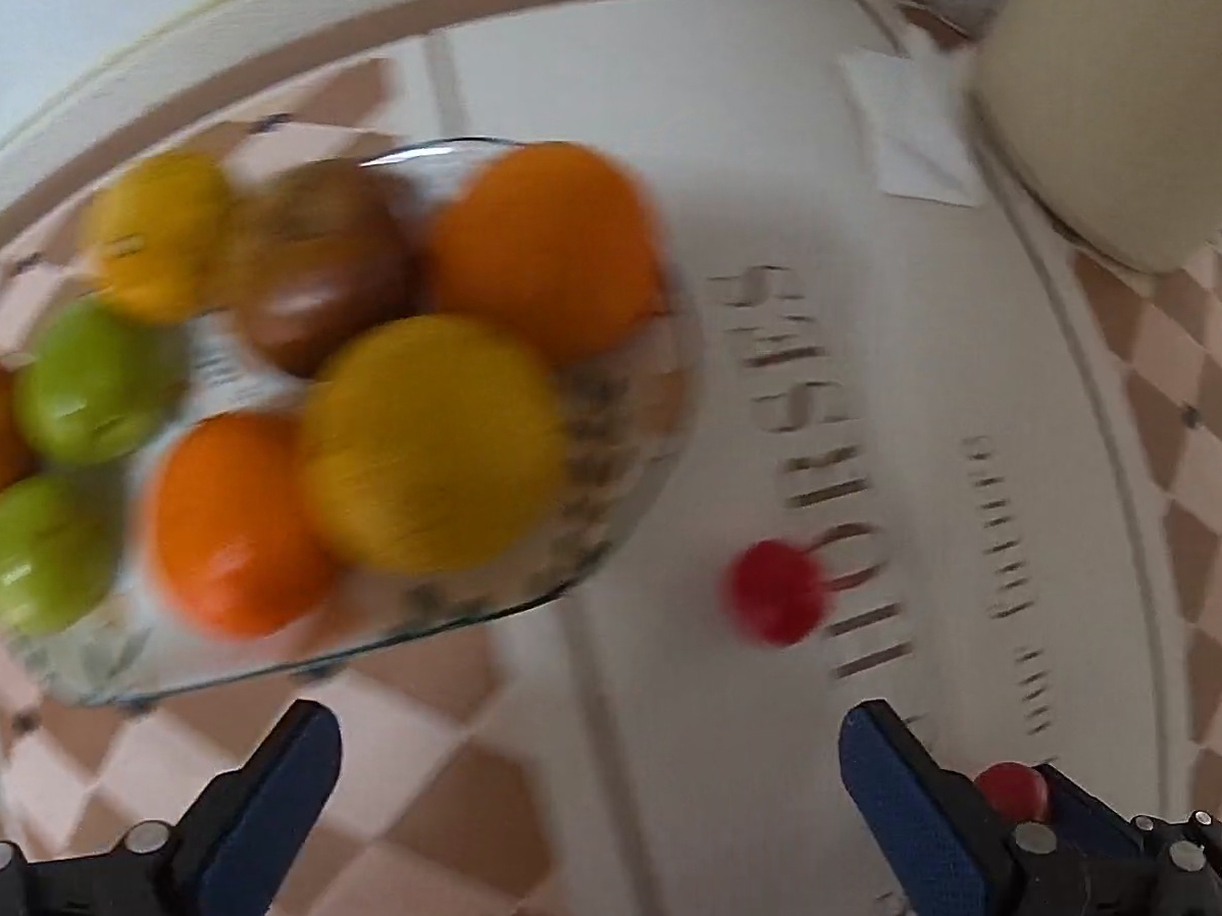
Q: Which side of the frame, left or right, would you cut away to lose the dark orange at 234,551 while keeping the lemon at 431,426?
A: left
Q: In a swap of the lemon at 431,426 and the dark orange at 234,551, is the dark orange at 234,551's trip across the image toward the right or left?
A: right
